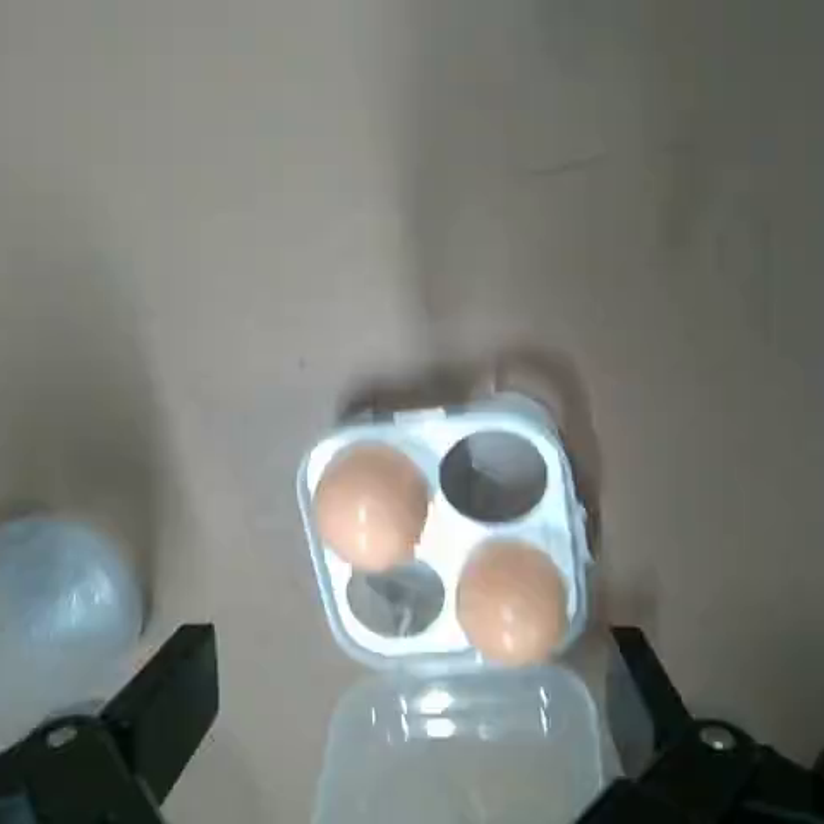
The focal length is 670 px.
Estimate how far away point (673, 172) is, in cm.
23.6
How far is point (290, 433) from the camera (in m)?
0.285
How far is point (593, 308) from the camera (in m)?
0.253
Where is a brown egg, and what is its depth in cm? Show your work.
Location: (510, 599)
Endpoints: (511, 541), (511, 663)
Apparent size = 663 - 541 = 122 px
Real size: about 4.4 cm
Depth = focal length * real size / apparent size = 670 * 4.4 / 122 = 24.2 cm
